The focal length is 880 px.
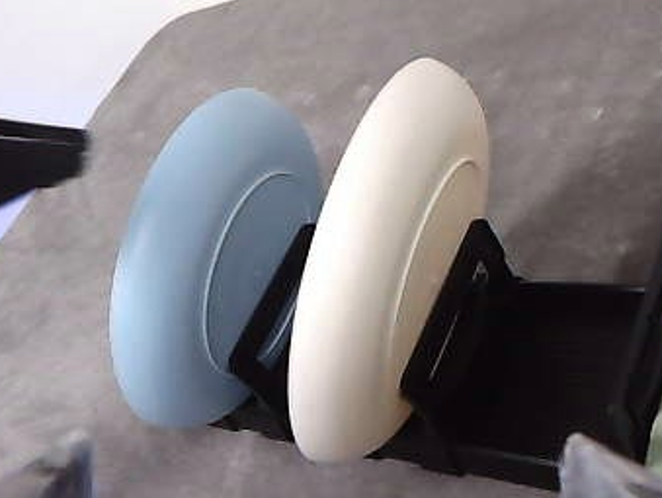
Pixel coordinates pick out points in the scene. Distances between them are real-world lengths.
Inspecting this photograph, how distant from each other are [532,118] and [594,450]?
50.4 cm

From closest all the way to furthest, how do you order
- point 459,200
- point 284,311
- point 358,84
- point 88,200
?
1. point 459,200
2. point 284,311
3. point 358,84
4. point 88,200

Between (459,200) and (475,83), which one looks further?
(475,83)

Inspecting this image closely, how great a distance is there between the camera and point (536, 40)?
2.162 feet

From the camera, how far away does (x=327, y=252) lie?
0.332 meters

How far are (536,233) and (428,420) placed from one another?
161 mm

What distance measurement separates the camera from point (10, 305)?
0.843 metres

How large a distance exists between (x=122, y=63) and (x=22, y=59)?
0.172m

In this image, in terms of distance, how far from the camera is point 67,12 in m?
1.168

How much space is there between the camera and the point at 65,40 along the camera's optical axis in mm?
1215

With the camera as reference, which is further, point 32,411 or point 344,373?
point 32,411

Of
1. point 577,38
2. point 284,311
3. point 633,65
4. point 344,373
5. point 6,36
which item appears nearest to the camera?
point 344,373

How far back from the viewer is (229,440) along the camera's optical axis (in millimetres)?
557

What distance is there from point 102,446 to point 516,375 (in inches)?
12.38

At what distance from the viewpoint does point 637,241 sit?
0.489 meters

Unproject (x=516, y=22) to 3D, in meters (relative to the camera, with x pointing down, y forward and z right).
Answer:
(-0.174, 0.689, 0.143)

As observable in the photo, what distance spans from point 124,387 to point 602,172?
12.10 inches

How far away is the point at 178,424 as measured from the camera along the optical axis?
47.8 cm

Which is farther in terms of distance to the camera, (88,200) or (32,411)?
(88,200)

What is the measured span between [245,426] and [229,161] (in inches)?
7.33

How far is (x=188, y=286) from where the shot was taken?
442 millimetres

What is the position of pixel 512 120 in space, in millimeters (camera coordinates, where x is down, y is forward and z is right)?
(-89, 614, 126)

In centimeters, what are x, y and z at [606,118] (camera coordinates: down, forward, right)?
(-8.3, 56.5, 17.5)
